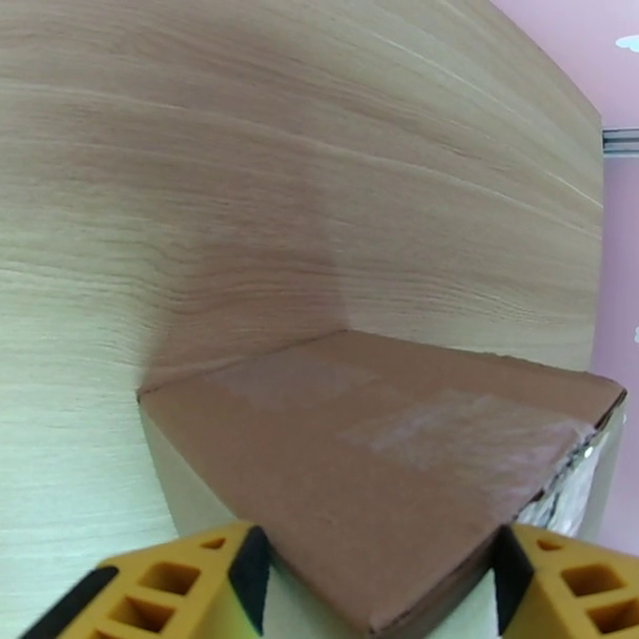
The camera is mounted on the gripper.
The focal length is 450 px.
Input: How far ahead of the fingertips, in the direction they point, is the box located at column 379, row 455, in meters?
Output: 0.034m
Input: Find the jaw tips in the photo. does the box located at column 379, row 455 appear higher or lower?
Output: higher
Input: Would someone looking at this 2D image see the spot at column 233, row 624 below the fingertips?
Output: yes
